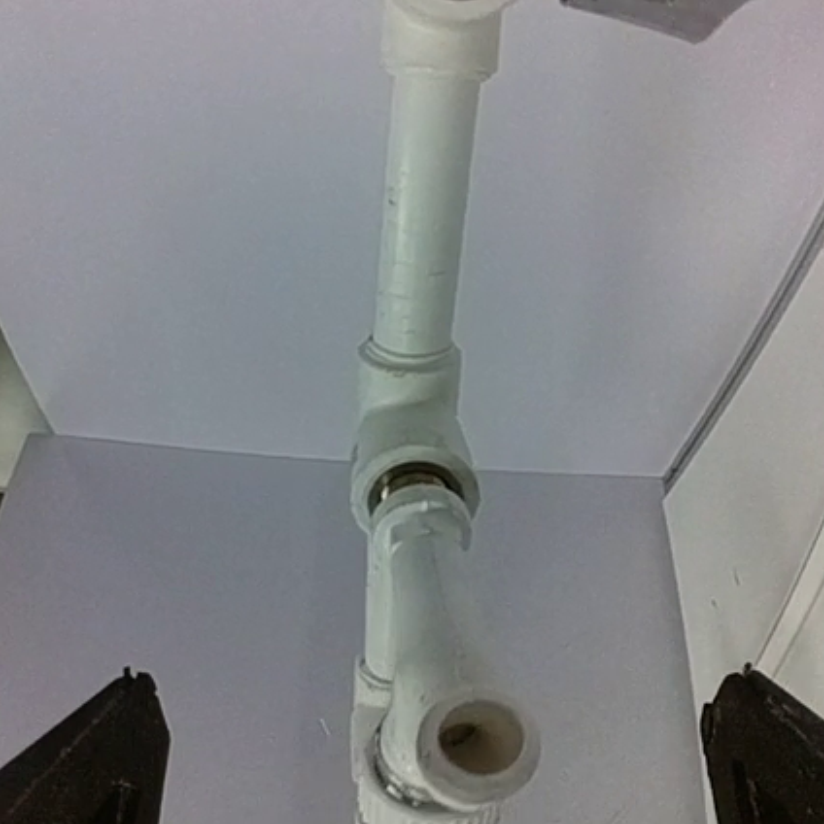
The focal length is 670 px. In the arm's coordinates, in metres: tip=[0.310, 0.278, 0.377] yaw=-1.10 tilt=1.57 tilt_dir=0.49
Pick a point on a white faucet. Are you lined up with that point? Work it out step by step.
White faucet: at (446, 698)
Where the gripper would land if lowered straight down: right of the image
Error right in the image ≈ -0.016 m
Error up in the image ≈ 0.016 m
Image right, in the arm's axes = (cos(yaw), sin(yaw)) = (cos(-1.10), sin(-1.10)) = (0.454, -0.891)
Image up, in the arm's axes = (-sin(yaw), cos(yaw)) = (0.891, 0.454)
Move = error right × image right + error up × image up = -0.016 × (0.454, -0.891) + 0.016 × (0.891, 0.454) = (0.007, 0.022) m
Target = tip + move = (0.310, 0.278) + (0.007, 0.022) = (0.317, 0.300) m
Distance to move = √(0.007² + 0.022²) = 0.023 m
Lined up (within 0.02 m)? 0.023 ≥ 0.02, so no
